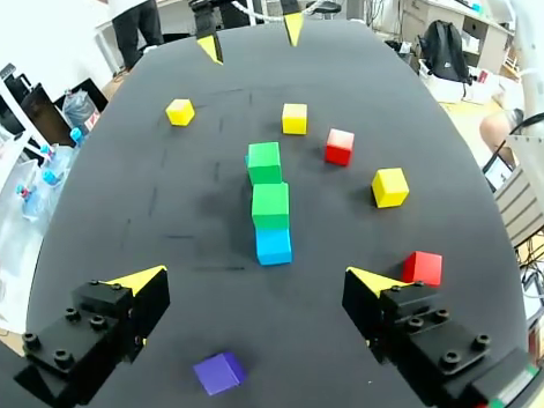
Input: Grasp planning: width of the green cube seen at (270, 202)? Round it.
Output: 1 in.
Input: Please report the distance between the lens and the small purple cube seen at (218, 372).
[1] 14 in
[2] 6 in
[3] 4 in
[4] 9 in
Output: [2] 6 in
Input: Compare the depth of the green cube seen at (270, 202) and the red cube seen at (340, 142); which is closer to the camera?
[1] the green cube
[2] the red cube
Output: [1] the green cube
